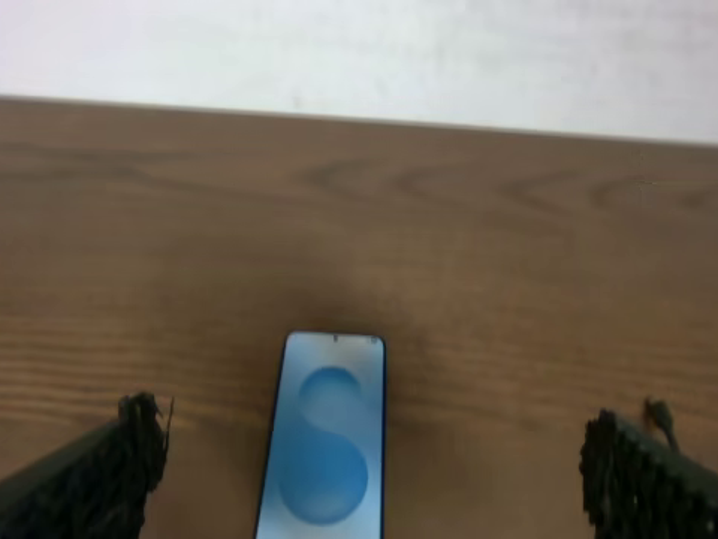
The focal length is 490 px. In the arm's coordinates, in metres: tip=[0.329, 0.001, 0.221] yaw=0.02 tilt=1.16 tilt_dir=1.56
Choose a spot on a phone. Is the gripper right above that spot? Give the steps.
Phone: pixel (320, 499)
Going straight down, the gripper lands: below the picture
Error right in the picture ≈ -0.009 m
Error up in the picture ≈ 0.047 m
Picture right, in the arm's axes = (cos(yaw), sin(yaw)) = (cos(0.02), sin(0.02)) = (1.000, 0.020)
Picture up, in the arm's axes = (-sin(yaw), cos(yaw)) = (-0.020, 1.000)
Move = error right × picture right + error up × picture up = -0.009 × (1.000, 0.020) + 0.047 × (-0.020, 1.000) = (-0.010, 0.047) m
Target = tip + move = (0.329, 0.001) + (-0.010, 0.047) = (0.319, 0.048) m
Length of the move = √((-0.010)² + 0.047²) = 0.048 m
Lined up (within 0.02 m)? 0.048 ≥ 0.02, so no
